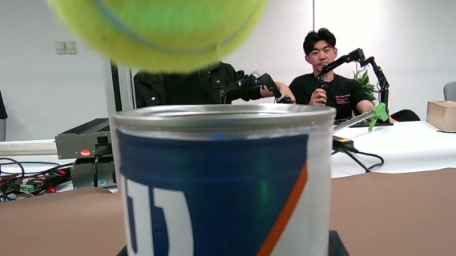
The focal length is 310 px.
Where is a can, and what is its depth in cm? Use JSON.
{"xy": [225, 184], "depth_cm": 8.9}
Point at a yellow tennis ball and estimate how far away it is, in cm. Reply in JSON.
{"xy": [168, 6], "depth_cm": 13.3}
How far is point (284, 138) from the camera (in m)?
0.09
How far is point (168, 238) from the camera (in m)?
0.10
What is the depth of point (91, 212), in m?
0.50
